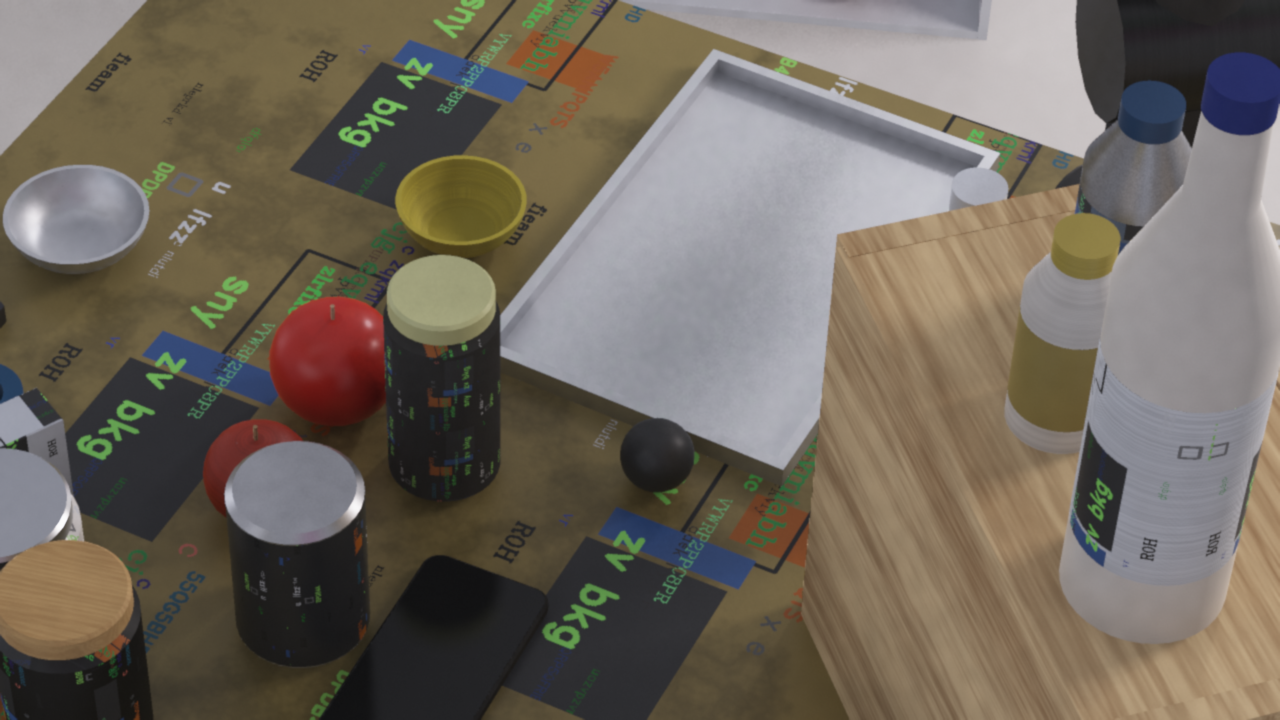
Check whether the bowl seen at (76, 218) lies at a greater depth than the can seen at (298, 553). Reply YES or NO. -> YES
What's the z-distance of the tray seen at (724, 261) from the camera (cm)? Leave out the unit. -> 209
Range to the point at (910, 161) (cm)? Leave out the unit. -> 215
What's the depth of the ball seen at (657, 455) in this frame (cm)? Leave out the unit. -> 192
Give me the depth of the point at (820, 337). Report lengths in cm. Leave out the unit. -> 204
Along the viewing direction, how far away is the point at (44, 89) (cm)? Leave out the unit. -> 345
